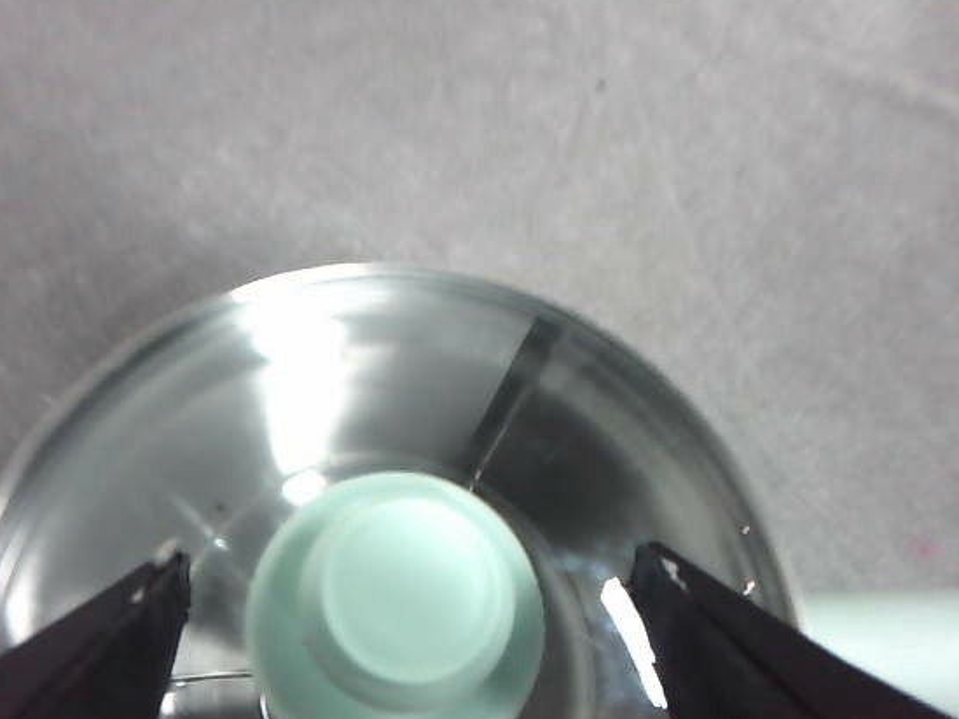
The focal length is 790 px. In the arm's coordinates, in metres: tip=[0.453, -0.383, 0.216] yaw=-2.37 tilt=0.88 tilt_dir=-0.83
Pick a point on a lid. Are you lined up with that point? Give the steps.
Lid: at (397, 618)
Spot straight below the gripper: (419, 571)
Gap right in the image: about -0.004 m
Gap up in the image: about -0.010 m
Image right, in the arm's axes = (cos(yaw), sin(yaw)) = (cos(-2.37), sin(-2.37)) = (-0.717, -0.697)
Image up, in the arm's axes = (-sin(yaw), cos(yaw)) = (0.697, -0.717)
Move = gap right * image right + gap up * image up = -0.004 * (-0.717, -0.697) + (-0.010) * (0.697, -0.717) = (-0.004, 0.010) m
New position = tip + move = (0.453, -0.383) + (-0.004, 0.010) = (0.449, -0.373) m
Distance to move = sqrt((-0.004)^2 + 0.010^2) = 0.011 m
Lined up (within 0.02 m)? 0.011 < 0.02, so yes
